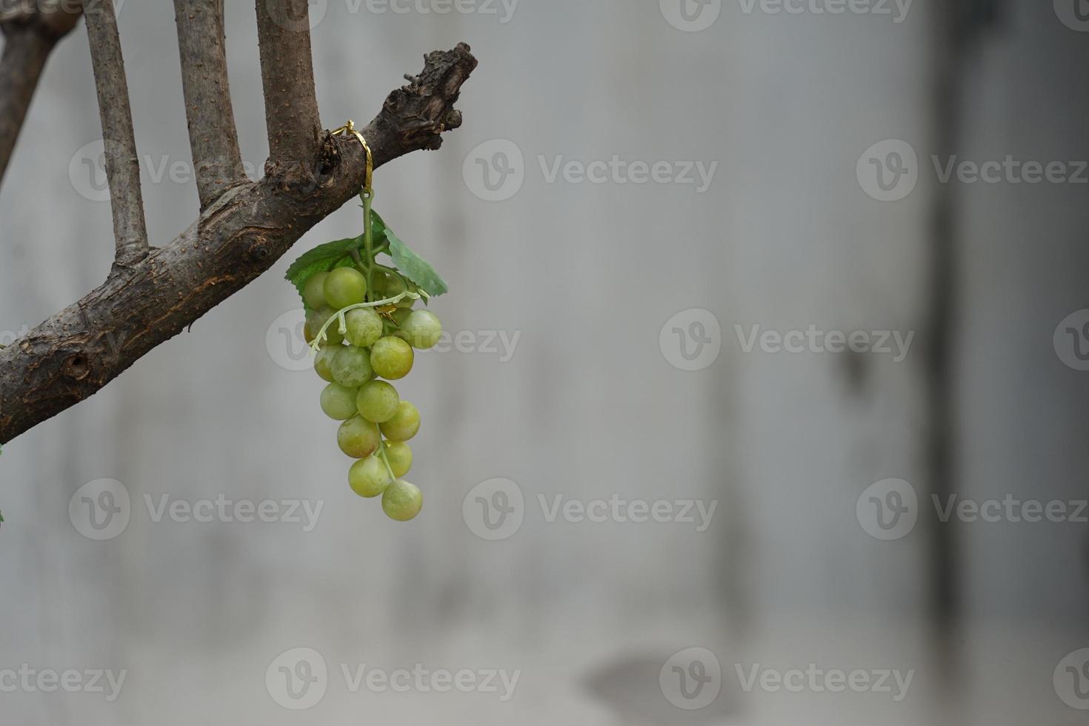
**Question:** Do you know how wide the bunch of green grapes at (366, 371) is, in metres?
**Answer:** roughly 0.07 metres

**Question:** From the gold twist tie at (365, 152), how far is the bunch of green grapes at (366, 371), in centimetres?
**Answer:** Straight line: 12 centimetres.

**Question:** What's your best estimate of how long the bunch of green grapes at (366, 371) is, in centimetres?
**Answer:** Somewhere around 15 centimetres.

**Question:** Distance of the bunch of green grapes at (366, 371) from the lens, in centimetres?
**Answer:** Around 71 centimetres.

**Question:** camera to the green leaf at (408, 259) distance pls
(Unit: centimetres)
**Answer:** 71 centimetres.

